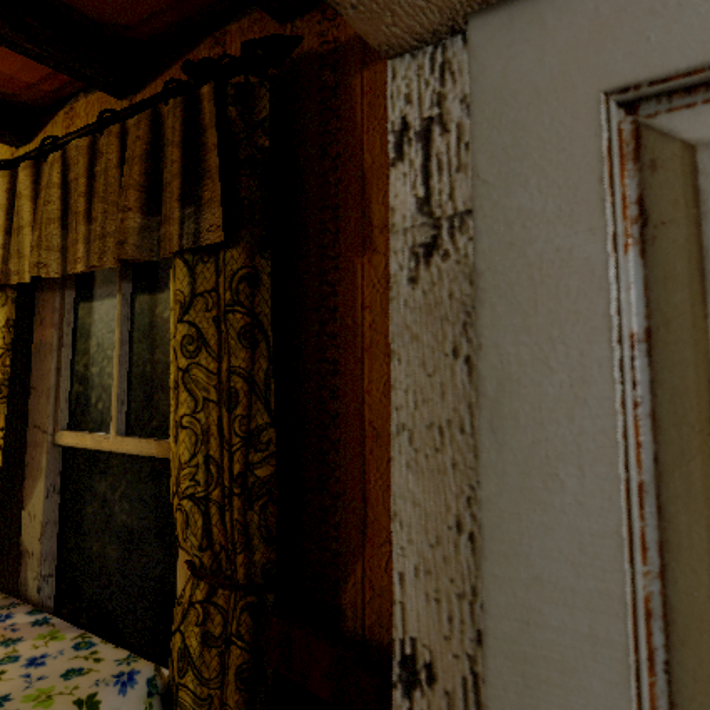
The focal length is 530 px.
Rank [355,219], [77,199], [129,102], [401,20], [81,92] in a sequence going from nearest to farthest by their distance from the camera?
[401,20], [355,219], [77,199], [129,102], [81,92]

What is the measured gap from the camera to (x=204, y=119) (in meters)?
1.50

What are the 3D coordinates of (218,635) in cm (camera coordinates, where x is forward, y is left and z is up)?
(150, 37, -75)

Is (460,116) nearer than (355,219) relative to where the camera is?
Yes

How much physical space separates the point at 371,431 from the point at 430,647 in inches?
30.5

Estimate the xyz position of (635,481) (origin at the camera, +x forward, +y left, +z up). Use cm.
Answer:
(50, -26, -12)

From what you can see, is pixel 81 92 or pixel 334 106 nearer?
pixel 334 106

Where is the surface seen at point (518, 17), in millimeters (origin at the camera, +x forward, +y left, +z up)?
(561, -181, 374)

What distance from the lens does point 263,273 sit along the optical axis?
144 cm

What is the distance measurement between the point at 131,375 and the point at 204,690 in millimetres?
1110

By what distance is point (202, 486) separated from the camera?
1.52m

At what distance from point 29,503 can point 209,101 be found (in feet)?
5.99

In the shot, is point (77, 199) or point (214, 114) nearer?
point (214, 114)

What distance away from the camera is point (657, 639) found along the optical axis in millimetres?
504

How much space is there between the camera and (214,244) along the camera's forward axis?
1.55 metres

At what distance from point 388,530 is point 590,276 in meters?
1.00

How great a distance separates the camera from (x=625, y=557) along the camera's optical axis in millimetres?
499

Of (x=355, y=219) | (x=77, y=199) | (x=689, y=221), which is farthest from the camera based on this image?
(x=77, y=199)

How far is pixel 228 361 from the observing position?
1.46 m

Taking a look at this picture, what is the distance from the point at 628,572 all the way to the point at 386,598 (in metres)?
0.97

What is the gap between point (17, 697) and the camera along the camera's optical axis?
4.82 feet

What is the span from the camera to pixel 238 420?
143 centimetres

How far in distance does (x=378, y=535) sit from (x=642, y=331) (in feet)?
3.33
